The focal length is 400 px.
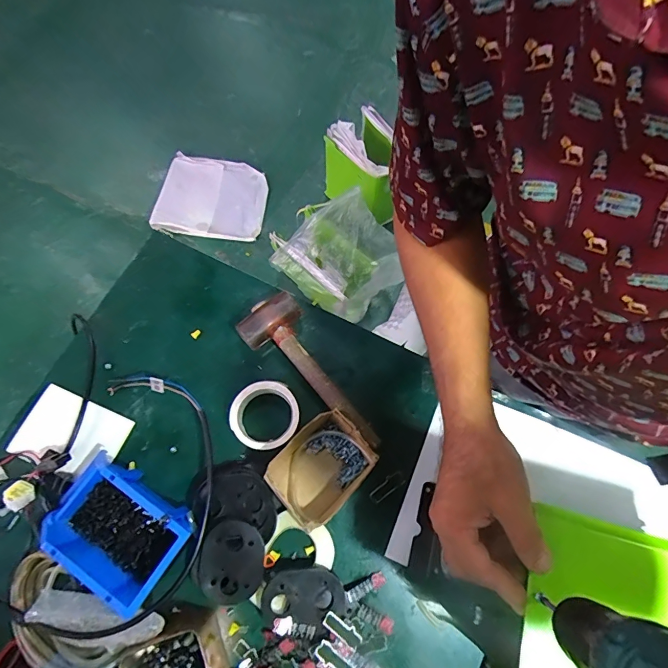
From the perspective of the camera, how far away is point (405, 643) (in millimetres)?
539

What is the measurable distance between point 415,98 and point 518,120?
9.1cm

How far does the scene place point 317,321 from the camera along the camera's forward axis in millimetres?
654

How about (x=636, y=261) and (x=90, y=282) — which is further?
(x=90, y=282)

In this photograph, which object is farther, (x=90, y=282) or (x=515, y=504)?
(x=90, y=282)

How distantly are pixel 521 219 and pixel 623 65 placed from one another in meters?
0.100

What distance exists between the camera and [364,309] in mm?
1411

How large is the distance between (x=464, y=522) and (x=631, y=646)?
0.422ft

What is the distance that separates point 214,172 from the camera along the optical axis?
160.5cm

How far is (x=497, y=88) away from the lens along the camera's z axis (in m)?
0.226

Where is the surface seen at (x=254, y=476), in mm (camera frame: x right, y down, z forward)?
(-109, 197, 555)

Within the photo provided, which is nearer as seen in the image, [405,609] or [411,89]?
[411,89]

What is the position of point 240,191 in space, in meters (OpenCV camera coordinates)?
(-0.369, -0.562, 1.603)

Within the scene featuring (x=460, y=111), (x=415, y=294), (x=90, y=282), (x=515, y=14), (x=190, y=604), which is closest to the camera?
(x=515, y=14)

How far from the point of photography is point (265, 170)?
66.57 inches

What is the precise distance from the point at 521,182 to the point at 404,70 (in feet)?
0.367

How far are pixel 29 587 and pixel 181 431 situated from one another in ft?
0.846

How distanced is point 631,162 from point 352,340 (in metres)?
0.482

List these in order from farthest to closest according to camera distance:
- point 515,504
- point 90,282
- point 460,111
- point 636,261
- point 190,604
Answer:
point 90,282
point 190,604
point 515,504
point 460,111
point 636,261

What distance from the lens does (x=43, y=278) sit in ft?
4.195

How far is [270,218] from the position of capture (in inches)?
62.84

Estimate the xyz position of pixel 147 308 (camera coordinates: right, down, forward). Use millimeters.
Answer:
(-297, -41, 648)

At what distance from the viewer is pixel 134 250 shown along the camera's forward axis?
1.517 meters
